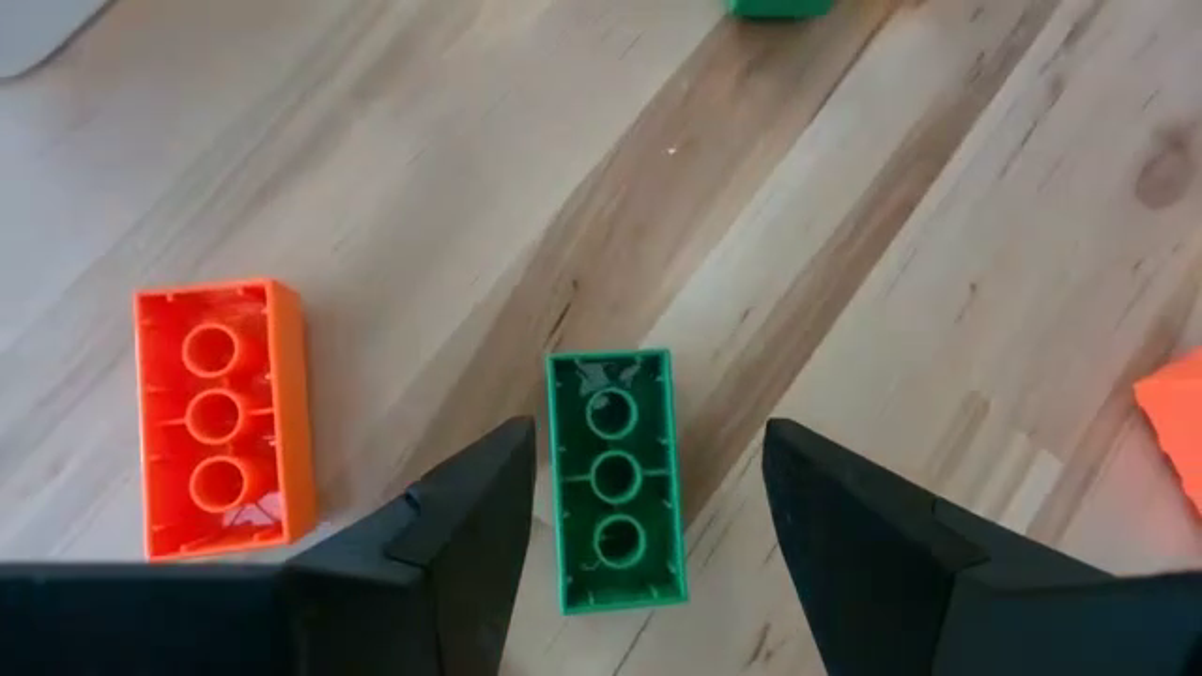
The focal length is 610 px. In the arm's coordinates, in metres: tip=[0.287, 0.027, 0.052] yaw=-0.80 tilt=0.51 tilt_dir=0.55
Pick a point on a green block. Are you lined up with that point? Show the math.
Green block: pixel (620, 536)
Spot straight below the gripper: (622, 444)
Offset right in the image ≈ 0.000 m
Offset up in the image ≈ -0.023 m
Image right, in the arm's axes = (cos(yaw), sin(yaw)) = (cos(-0.80), sin(-0.80)) = (0.697, -0.717)
Image up, in the arm's axes = (-sin(yaw), cos(yaw)) = (0.717, 0.697)
Move = offset right × image right + offset up × image up = 0.000 × (0.697, -0.717) + (-0.023) × (0.717, 0.697) = (-0.016, -0.016) m
New position = tip + move = (0.287, 0.027) + (-0.016, -0.016) = (0.271, 0.011) m
Distance to move = √((-0.016)² + (-0.016)²) = 0.023 m
Lined up (within 0.02 m)? 0.023 ≥ 0.02, so no
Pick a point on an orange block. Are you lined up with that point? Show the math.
Orange block: pixel (218, 331)
Spot straight below the gripper: (622, 444)
Offset right in the image ≈ -0.101 m
Offset up in the image ≈ 0.027 m
Image right, in the arm's axes = (cos(yaw), sin(yaw)) = (cos(-0.80), sin(-0.80)) = (0.697, -0.717)
Image up, in the arm's axes = (-sin(yaw), cos(yaw)) = (0.717, 0.697)
Move = offset right × image right + offset up × image up = -0.101 × (0.697, -0.717) + 0.027 × (0.717, 0.697) = (-0.051, 0.091) m
New position = tip + move = (0.287, 0.027) + (-0.051, 0.091) = (0.236, 0.118) m
Distance to move = √((-0.051)² + 0.091²) = 0.104 m
Lined up (within 0.02 m)? 0.104 ≥ 0.02, so no
